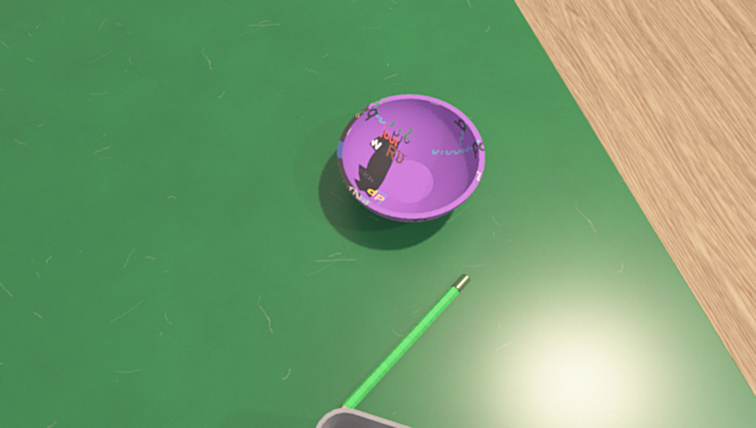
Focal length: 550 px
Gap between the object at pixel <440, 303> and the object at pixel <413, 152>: 4.7 centimetres
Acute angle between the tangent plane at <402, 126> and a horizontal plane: 51°
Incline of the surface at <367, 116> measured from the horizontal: 74°
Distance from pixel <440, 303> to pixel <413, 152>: 13.3 centimetres
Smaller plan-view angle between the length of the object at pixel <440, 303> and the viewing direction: 44°
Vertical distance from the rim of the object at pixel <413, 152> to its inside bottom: 4.2 centimetres
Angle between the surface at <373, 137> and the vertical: 39°
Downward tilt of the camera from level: 63°
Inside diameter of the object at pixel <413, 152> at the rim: 10.4 centimetres
